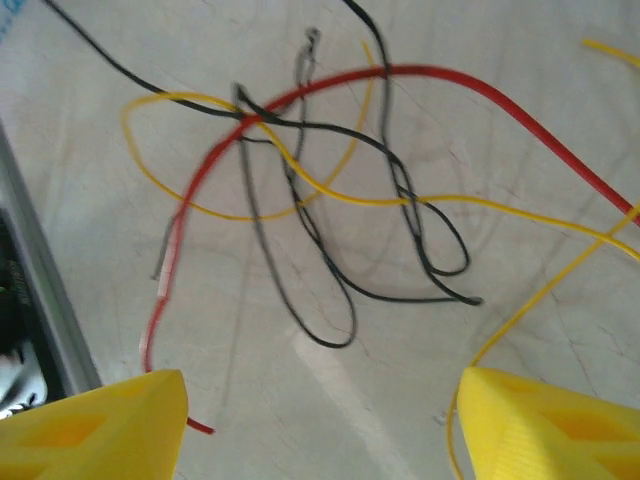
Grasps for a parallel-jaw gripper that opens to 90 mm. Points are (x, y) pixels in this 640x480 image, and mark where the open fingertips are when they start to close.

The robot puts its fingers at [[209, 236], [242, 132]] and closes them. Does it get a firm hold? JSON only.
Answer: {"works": true}

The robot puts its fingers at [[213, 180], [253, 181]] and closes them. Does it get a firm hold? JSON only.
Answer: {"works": false, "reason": "too_narrow"}

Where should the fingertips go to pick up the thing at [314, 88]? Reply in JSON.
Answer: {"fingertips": [[285, 112], [291, 185]]}

